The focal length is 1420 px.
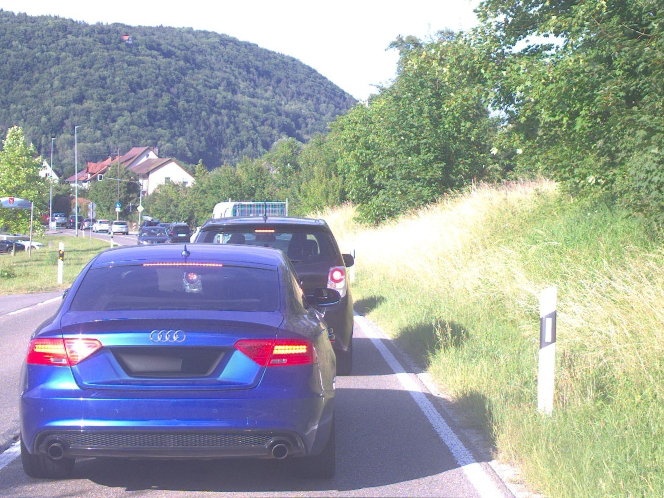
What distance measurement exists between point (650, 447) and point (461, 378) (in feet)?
15.4

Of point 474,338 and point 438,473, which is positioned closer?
point 438,473

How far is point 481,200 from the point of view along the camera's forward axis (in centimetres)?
5054

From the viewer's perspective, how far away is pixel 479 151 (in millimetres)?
58617

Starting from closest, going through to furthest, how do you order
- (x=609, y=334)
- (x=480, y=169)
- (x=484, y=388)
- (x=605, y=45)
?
(x=484, y=388)
(x=609, y=334)
(x=605, y=45)
(x=480, y=169)

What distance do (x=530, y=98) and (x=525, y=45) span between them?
2.94 meters

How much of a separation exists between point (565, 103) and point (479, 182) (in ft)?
108

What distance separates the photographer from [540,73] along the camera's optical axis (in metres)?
24.2

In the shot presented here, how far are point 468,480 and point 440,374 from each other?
6.08 meters

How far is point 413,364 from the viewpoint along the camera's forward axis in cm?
1585

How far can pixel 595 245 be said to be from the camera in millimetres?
25549

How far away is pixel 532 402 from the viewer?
11843 mm

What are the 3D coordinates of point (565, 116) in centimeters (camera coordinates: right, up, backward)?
(419, 237, -2558)

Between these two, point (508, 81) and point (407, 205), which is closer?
point (508, 81)

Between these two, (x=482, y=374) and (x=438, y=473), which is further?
(x=482, y=374)

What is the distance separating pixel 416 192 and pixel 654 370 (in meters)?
49.0

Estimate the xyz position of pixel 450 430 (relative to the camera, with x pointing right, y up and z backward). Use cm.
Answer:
(90, -136, -1073)

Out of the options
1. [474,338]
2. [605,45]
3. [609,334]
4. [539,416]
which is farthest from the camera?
[605,45]

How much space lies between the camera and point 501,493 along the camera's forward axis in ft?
26.9

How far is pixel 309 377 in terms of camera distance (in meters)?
7.63

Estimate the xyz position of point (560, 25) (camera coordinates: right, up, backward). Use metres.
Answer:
(4.51, 4.38, -28.03)

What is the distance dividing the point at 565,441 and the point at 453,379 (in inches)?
177

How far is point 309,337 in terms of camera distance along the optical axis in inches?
301
